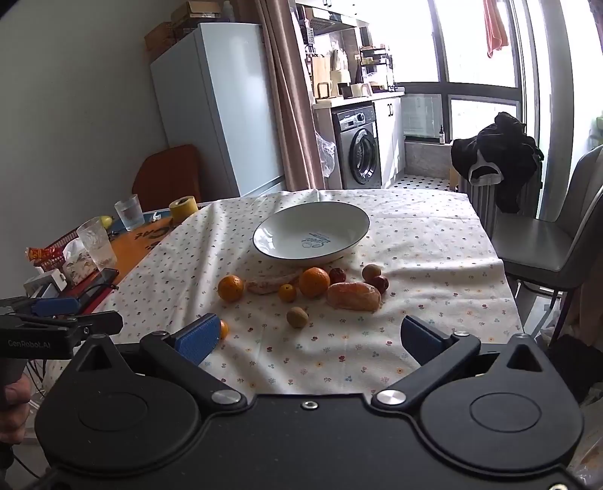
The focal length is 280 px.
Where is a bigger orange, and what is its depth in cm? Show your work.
Location: (314, 282)
Endpoints: (299, 290), (328, 275)
Apparent span = sqrt((328 - 299)^2 + (290 - 275)^2) = 33 px
Physical span ≈ 4.4 cm
Depth = focal length * physical span / apparent span = 280 * 4.4 / 33 = 37.3 cm
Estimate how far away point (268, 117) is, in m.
1.28
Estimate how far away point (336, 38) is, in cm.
232.6
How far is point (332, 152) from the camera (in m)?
1.69
